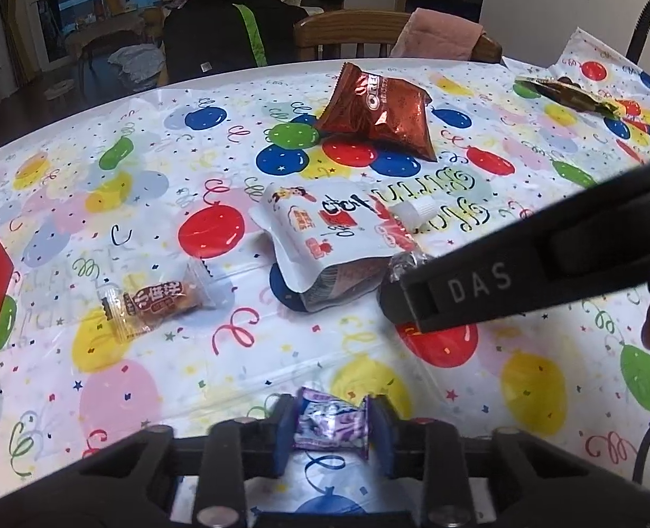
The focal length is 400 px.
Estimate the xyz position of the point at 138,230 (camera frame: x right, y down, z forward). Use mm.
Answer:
(-124, -25, 242)

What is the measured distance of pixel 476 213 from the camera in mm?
262

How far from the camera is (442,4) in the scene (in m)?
2.996

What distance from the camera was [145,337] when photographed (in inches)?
7.27

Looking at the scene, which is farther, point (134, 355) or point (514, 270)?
point (134, 355)

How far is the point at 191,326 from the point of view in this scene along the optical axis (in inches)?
7.51

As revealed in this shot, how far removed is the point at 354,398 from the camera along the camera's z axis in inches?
6.53

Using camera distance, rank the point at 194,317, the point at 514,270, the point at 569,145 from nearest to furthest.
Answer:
the point at 514,270
the point at 194,317
the point at 569,145

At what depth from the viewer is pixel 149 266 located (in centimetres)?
21.9

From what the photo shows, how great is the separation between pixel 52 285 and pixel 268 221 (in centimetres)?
14.8

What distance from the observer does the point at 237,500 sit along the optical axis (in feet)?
0.200

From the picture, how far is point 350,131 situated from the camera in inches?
12.32

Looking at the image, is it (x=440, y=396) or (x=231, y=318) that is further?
(x=231, y=318)

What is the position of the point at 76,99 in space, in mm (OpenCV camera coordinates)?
(-1866, -1308, 2366)

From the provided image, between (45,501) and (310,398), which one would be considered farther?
(310,398)

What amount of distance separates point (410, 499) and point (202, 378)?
0.106m

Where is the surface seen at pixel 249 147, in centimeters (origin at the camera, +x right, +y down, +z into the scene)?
(-6.2, -9.7, 31.4)

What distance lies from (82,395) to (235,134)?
9.81 inches

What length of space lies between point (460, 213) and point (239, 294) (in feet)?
0.519

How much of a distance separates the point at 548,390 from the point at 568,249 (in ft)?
0.459

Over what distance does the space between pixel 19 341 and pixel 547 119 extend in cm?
54.5

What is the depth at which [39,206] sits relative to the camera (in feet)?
0.880

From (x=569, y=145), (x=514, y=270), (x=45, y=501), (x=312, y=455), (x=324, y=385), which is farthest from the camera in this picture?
(x=569, y=145)
